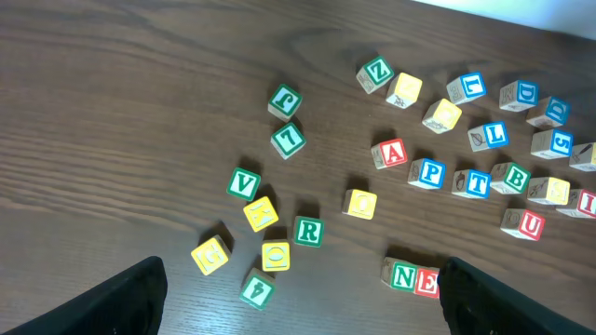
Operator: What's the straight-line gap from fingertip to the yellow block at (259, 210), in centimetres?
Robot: 24.4 centimetres
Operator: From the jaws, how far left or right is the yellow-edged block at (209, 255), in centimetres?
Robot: left: 9.6 centimetres
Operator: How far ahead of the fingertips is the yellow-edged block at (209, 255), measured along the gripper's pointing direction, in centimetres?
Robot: 17.8 centimetres
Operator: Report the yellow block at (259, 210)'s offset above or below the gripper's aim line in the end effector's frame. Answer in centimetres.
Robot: down: 11.7 centimetres
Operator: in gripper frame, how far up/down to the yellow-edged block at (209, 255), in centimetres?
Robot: down: 15.5 centimetres
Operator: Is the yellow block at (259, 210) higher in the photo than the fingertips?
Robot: yes
